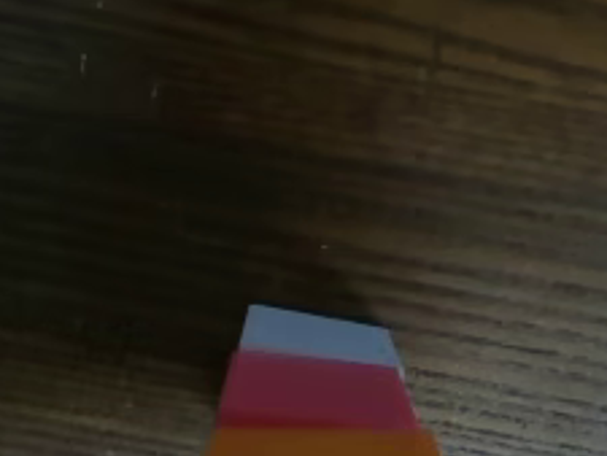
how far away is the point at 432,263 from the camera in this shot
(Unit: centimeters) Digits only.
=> 15.8
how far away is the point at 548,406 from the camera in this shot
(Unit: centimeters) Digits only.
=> 16.2
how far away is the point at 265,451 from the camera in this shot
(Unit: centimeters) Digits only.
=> 9.4
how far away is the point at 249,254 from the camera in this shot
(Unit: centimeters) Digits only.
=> 15.8
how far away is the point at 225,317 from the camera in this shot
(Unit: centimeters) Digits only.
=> 15.9
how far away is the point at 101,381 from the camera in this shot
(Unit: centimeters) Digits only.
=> 16.0
